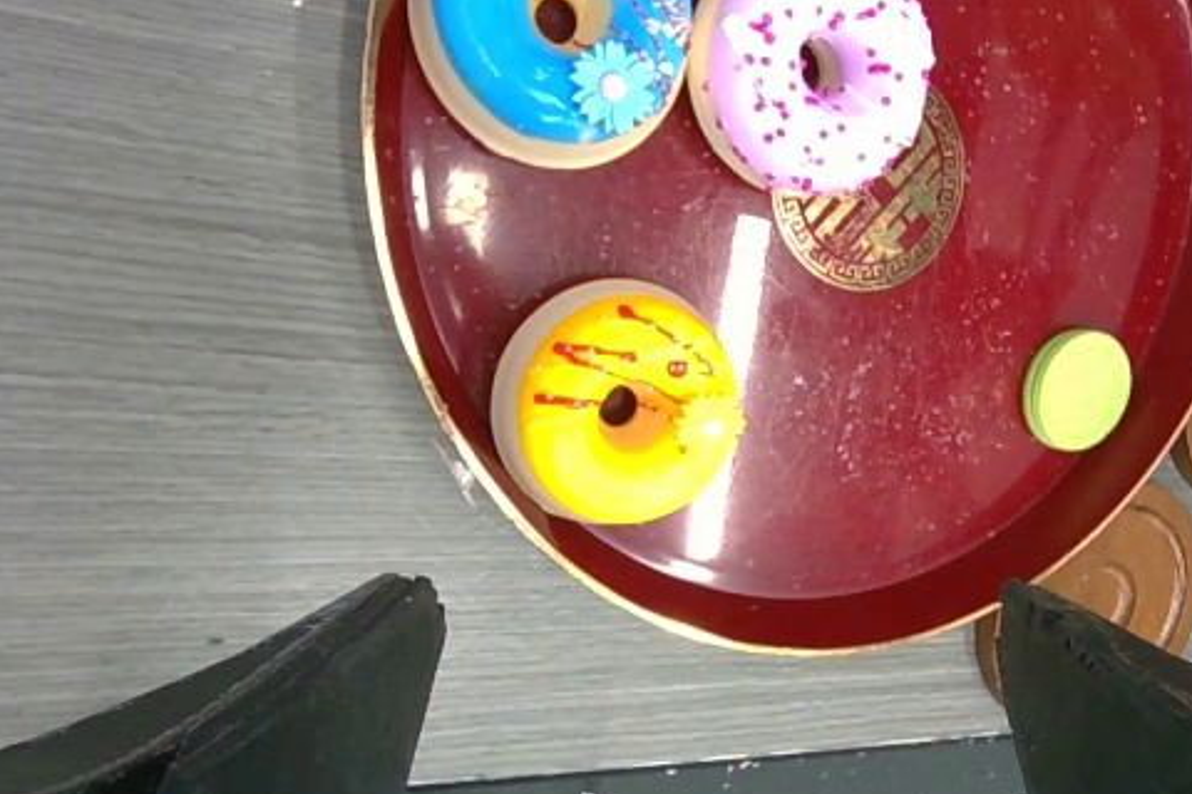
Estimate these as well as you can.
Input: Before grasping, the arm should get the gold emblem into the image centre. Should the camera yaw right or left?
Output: right
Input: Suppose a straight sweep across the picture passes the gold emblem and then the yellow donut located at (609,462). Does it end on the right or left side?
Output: left
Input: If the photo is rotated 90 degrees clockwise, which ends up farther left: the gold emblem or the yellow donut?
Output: the yellow donut
